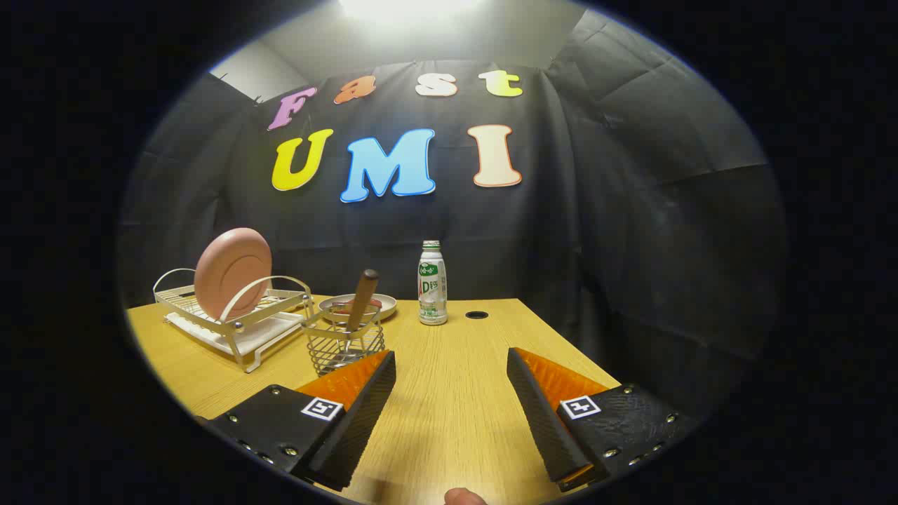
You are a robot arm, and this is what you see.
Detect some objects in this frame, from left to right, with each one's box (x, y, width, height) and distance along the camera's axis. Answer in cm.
yellow letter U: [272, 129, 61, 62]; 71.0 cm
blue letter M: [340, 129, 96, 74]; 72.4 cm
wooden handled utensil: [347, 269, 32, 63]; 16.8 cm
white bottle: [417, 241, 31, 84]; 46.9 cm

